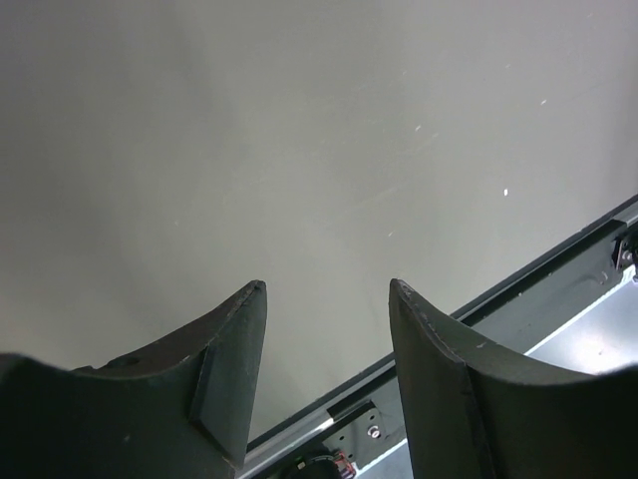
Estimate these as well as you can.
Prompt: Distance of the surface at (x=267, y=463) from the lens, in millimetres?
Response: 400 mm

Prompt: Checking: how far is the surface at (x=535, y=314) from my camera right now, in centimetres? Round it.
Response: 52 cm

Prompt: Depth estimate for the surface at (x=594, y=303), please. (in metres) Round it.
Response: 0.59 m

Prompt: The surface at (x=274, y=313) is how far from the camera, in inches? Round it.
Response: 13 in

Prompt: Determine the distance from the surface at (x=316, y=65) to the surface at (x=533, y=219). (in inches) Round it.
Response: 12 in

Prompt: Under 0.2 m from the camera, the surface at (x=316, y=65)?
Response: no

